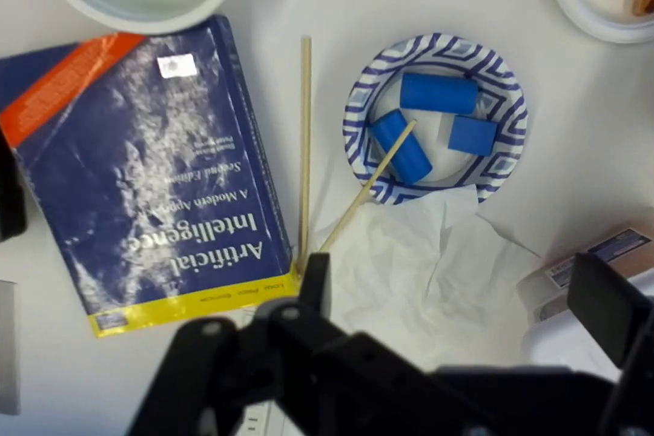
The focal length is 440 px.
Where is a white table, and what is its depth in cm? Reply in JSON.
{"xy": [556, 132], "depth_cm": 40.7}
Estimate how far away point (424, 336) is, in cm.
47.2
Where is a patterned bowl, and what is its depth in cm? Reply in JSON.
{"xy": [356, 114], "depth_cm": 36.0}
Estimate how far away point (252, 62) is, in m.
0.380
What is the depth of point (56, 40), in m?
0.370
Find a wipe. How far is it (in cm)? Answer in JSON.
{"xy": [422, 272], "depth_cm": 44.8}
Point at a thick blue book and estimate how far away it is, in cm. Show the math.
Location: (157, 182)
Endpoints: (99, 38), (175, 321)
Apparent size = √((175 - 99)² + (321 - 38)²) = 293 px
Physical size ≈ 23.6 cm
Distance from the camera = focal length × physical size / apparent size = 440 × 23.6 / 293 = 35.4 cm
